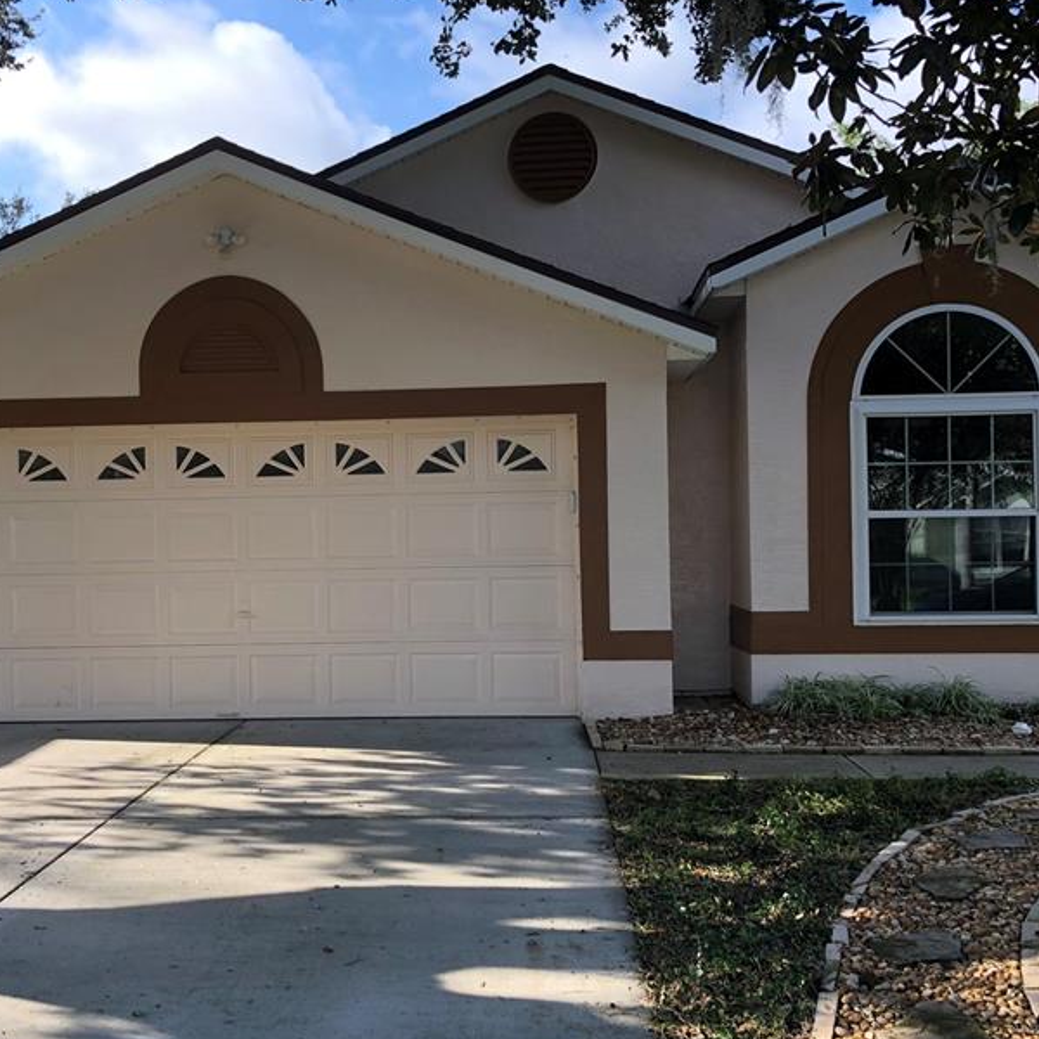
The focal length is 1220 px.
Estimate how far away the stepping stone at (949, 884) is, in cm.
569.9
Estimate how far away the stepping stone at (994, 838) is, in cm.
641.4
